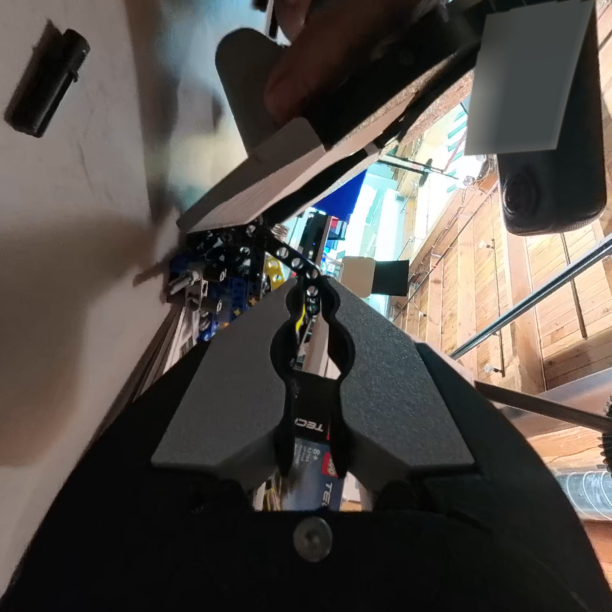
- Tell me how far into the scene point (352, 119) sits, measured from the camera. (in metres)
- 0.113 metres
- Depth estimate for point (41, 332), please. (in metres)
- 0.089 metres
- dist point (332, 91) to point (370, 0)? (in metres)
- 0.029 metres
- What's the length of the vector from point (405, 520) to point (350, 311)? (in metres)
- 0.064 metres
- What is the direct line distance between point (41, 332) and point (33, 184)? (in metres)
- 0.038 metres
